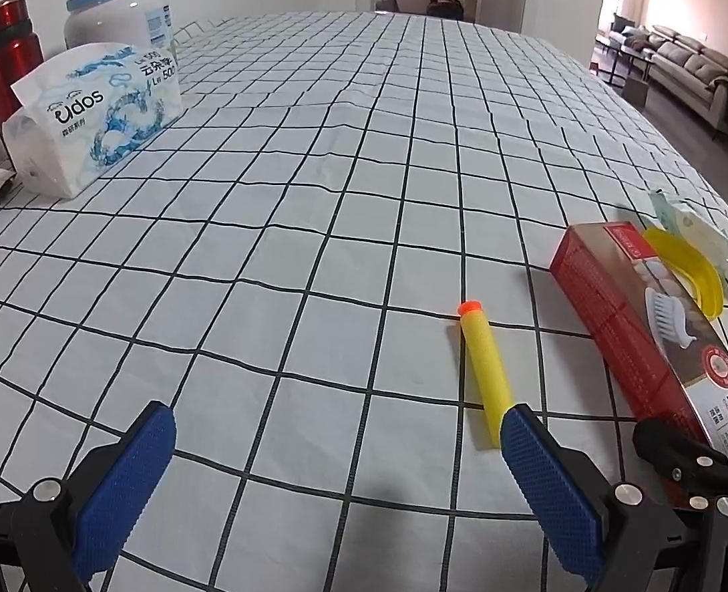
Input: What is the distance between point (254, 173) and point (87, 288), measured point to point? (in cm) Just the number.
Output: 14.1
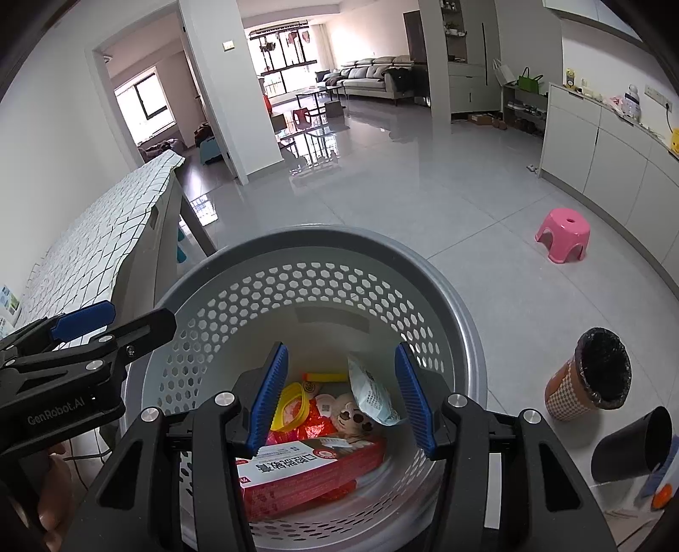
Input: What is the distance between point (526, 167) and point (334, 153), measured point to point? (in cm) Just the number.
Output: 174.5
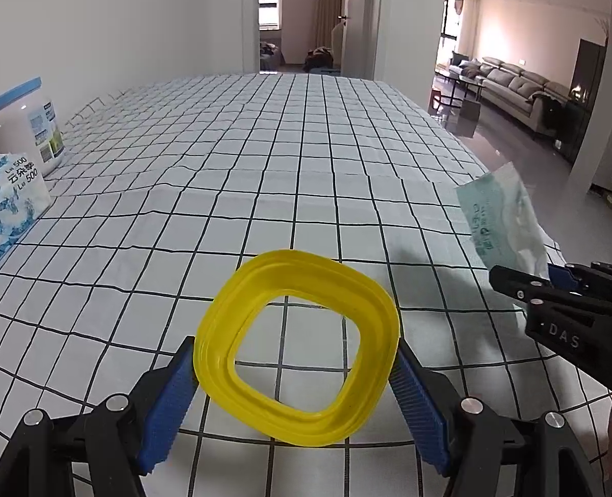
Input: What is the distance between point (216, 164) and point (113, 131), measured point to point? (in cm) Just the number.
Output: 30.1
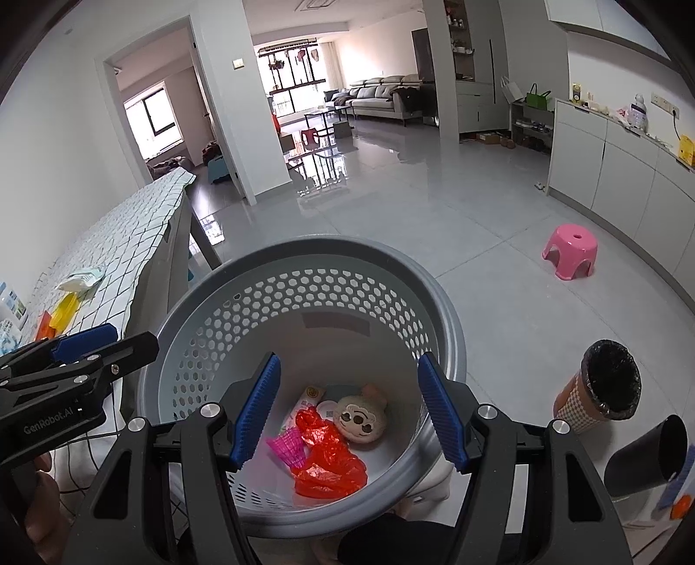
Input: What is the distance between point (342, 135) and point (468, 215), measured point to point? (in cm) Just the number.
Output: 288.3
